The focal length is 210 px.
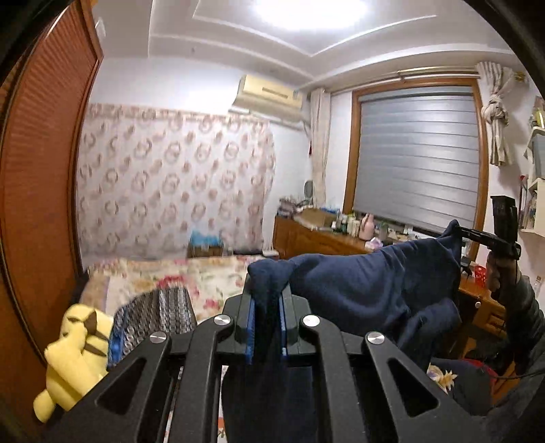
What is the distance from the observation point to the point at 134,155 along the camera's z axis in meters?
1.61

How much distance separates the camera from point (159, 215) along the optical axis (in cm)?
188.0

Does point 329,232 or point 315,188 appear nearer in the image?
point 329,232

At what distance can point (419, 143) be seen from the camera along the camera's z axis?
1.36m

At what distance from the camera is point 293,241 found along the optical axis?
2.28 metres

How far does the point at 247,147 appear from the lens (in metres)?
2.15

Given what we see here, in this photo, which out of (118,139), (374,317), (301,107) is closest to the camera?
(374,317)

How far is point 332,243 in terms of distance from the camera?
1786 millimetres

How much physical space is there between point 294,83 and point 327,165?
1113 millimetres

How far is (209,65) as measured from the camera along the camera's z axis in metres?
1.69

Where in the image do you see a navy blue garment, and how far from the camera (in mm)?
[358,286], 146 mm

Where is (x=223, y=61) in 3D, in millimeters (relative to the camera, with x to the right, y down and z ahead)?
(-466, -1819, 1714)

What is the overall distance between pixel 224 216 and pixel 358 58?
2189mm

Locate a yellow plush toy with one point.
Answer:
[73, 354]

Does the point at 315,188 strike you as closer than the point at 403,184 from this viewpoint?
No

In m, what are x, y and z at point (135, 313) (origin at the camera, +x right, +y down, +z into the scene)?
(-0.299, 0.192, 0.386)

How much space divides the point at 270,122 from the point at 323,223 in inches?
50.51

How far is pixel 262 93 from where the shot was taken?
1.87m

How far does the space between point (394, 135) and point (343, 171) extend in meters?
0.72
